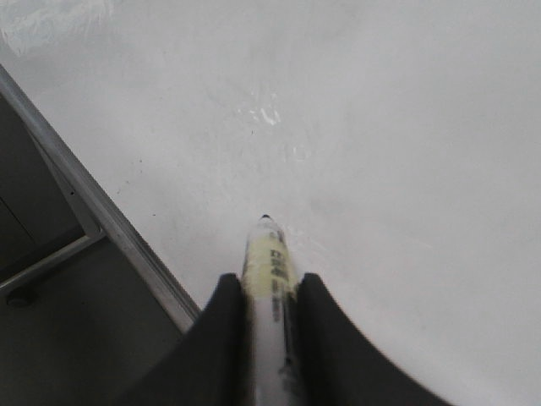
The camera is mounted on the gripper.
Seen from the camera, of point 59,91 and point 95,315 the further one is point 95,315.
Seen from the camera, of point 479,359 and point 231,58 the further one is point 231,58.
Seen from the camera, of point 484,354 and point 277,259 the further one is point 484,354.
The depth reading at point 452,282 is 185 millimetres.
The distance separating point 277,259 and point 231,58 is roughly 171 millimetres.
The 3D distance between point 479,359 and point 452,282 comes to 33 millimetres.
